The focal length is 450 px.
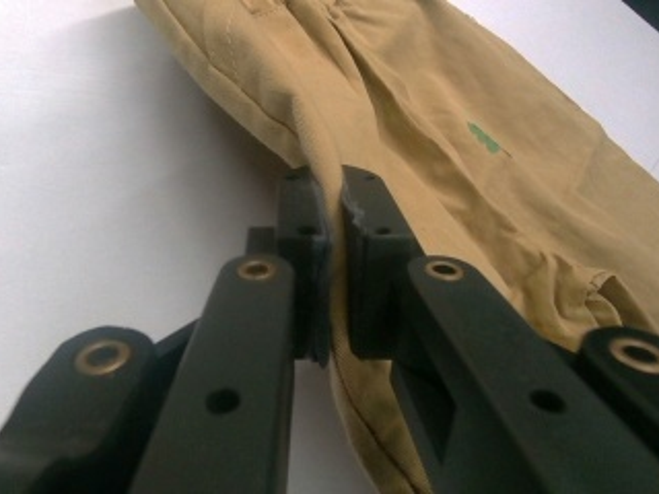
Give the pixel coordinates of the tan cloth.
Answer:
[476,186]

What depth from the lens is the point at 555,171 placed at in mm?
269

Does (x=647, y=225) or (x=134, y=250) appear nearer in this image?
(x=134, y=250)

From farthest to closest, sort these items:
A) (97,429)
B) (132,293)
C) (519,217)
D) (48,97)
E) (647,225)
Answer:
(647,225) → (519,217) → (48,97) → (132,293) → (97,429)

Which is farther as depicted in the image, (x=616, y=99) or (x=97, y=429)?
(x=616, y=99)

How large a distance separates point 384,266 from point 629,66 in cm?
43.0

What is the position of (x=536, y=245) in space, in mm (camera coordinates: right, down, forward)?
(97, 0, 218)

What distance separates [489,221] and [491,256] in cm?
1.7

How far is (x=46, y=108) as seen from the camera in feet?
0.559

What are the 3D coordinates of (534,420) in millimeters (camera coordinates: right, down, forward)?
(23, 20, 52)

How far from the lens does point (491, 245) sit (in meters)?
0.218

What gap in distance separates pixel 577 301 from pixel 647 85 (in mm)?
294

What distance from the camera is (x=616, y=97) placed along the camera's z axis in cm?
36.7

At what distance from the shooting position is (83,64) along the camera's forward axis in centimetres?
18.7

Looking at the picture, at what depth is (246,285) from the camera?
0.076 metres

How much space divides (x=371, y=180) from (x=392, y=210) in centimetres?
1.8

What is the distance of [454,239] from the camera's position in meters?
0.210

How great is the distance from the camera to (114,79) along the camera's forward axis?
19.0 centimetres
